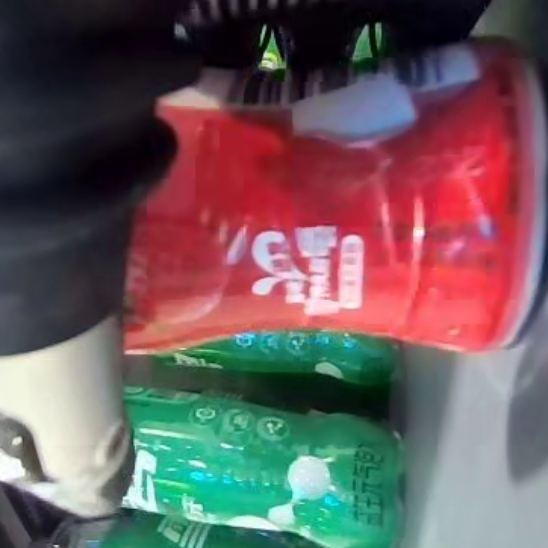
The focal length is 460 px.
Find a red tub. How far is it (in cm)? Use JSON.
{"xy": [367, 229], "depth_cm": 7.7}
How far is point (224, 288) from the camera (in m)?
0.082
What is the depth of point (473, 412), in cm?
12.1
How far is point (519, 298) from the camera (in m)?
0.079
